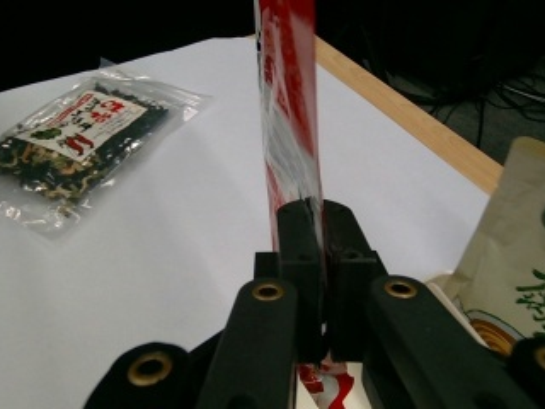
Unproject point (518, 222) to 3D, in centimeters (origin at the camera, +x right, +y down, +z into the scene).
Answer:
(14.9, 1.1, 22.0)

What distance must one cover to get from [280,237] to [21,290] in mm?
340

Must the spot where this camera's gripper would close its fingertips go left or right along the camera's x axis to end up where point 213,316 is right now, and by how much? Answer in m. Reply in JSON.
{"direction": "left", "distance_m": 0.060}

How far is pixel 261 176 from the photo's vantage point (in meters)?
0.421

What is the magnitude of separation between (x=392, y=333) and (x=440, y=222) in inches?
13.68

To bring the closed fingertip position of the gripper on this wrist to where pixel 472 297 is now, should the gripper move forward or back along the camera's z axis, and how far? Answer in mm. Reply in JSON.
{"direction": "forward", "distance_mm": 143}

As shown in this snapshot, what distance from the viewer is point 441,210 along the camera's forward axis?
0.384 m

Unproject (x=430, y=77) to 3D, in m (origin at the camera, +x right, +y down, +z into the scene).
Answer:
(0.686, -0.553, 1.595)

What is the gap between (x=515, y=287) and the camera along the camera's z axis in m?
0.230

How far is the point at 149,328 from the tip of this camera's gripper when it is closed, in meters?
0.243

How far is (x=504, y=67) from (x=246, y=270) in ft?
5.934

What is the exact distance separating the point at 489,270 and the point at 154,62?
0.556 meters

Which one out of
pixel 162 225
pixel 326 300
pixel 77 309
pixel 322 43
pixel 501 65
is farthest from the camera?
pixel 501 65

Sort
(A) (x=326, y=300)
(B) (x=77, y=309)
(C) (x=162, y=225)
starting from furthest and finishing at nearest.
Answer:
(C) (x=162, y=225), (B) (x=77, y=309), (A) (x=326, y=300)

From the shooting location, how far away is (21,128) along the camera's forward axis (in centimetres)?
46.0

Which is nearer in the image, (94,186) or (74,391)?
(74,391)

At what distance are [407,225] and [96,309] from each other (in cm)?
30.0

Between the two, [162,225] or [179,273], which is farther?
[162,225]

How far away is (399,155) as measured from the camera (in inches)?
17.32

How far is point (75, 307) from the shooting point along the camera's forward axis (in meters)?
0.319

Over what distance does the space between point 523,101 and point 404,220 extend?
1696mm

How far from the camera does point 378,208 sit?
15.24 inches

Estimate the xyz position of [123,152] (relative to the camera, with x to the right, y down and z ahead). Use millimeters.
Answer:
(-172, -60, 431)

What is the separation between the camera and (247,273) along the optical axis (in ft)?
1.109

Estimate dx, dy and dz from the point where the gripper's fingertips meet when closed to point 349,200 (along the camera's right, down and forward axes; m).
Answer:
(0.072, -0.011, 0.284)

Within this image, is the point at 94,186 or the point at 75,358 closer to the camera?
the point at 75,358

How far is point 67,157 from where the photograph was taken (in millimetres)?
415
